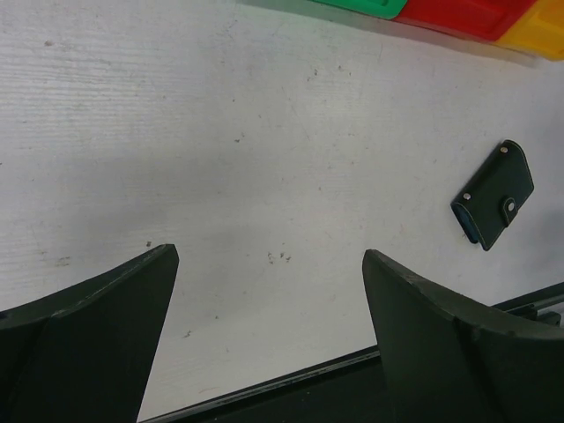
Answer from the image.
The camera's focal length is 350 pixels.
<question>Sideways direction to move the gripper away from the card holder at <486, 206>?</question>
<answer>left</answer>
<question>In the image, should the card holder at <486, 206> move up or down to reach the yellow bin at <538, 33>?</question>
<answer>up</answer>
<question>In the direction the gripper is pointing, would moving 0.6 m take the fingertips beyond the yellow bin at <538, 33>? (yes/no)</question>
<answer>yes</answer>
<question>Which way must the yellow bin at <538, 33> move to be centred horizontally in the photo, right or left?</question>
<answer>left</answer>
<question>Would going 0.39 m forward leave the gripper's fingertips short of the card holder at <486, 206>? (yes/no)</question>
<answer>no</answer>
